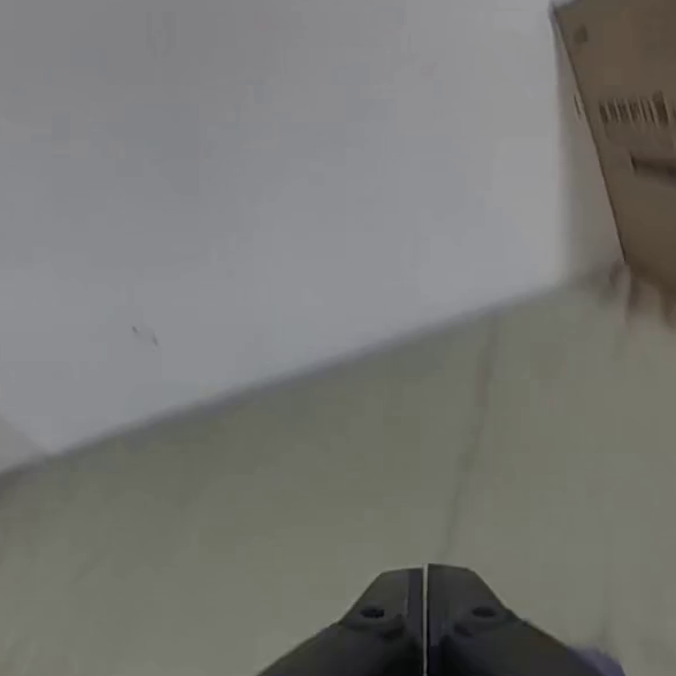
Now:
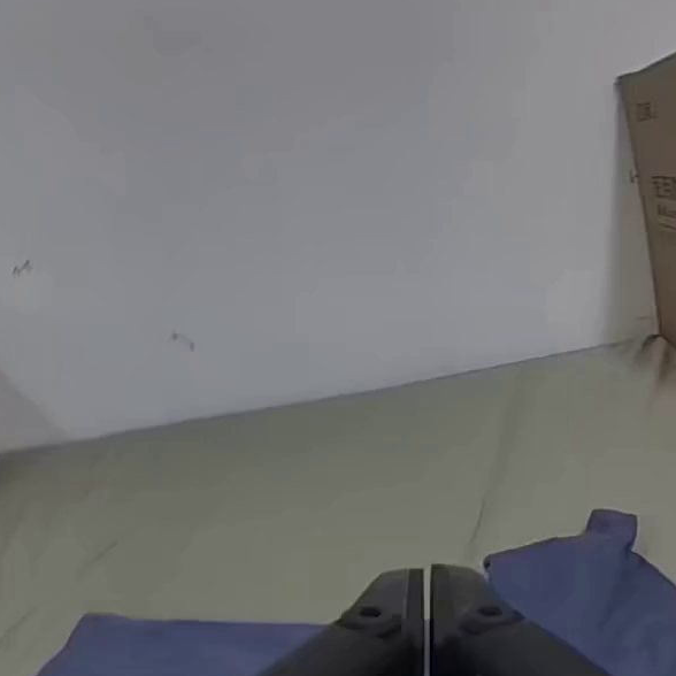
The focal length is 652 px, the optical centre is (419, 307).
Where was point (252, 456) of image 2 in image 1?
[227, 444]
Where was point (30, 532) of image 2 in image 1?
[18, 556]
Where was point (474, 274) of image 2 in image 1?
[427, 226]
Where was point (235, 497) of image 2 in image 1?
[213, 489]
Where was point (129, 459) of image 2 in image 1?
[108, 464]
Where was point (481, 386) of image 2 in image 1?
[449, 340]
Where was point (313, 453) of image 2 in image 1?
[287, 432]
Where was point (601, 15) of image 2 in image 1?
out of view
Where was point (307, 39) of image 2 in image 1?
[225, 11]
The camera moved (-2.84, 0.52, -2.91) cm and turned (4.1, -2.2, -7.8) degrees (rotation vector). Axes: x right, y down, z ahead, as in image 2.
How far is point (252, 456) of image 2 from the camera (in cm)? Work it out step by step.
Same point in image 1: (227, 444)
Lens distortion: too large to triangulate
Estimated depth ~ 100.5 cm
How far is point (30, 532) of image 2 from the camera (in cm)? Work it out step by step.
Same point in image 1: (18, 556)
Lens distortion: too large to triangulate
Estimated depth ~ 84.2 cm
